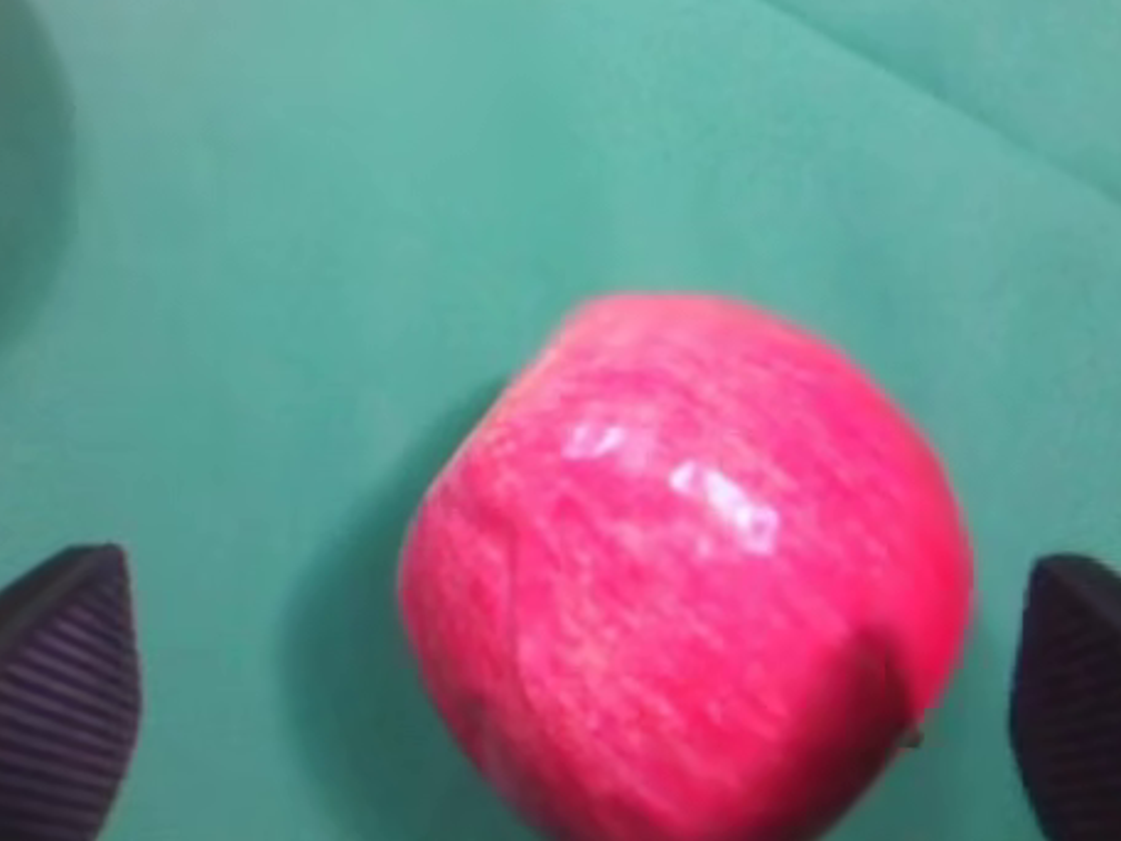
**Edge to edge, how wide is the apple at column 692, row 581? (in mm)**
66 millimetres

